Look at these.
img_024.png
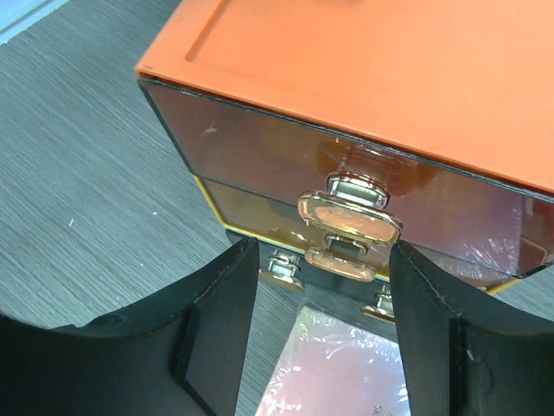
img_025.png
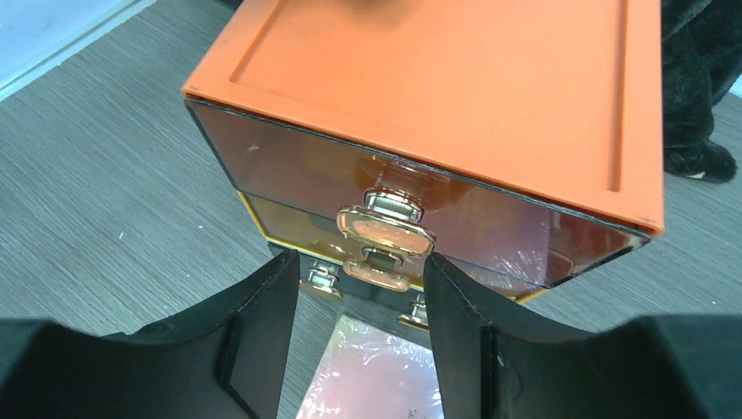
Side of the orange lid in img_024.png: right.
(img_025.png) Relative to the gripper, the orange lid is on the right.
